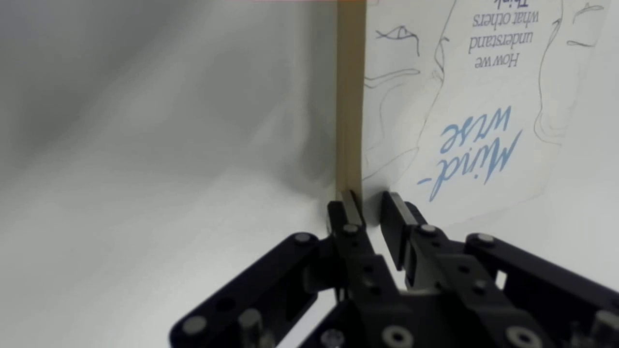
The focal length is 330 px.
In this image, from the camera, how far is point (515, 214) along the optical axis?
0.27 meters

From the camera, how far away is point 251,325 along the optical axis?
0.273 feet

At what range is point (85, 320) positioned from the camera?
0.16 m

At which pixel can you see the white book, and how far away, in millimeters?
[466,98], 164 millimeters

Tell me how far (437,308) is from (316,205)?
10.2 cm

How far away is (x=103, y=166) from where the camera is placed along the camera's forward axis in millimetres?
133

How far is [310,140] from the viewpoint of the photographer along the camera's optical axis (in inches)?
6.45

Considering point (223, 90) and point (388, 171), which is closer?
point (223, 90)

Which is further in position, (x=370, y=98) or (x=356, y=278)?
(x=370, y=98)

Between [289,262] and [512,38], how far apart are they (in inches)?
5.86

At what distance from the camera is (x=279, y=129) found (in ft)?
0.51

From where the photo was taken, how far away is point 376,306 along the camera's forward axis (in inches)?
3.15

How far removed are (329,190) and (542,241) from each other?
0.794 feet

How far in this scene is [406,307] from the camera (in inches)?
3.20

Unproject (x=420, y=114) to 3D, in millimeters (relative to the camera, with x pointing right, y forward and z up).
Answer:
(55, 157, 28)

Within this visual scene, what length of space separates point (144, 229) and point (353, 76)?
4.58 inches

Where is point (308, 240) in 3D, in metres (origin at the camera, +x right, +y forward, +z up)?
(0.001, 0.118, -0.024)
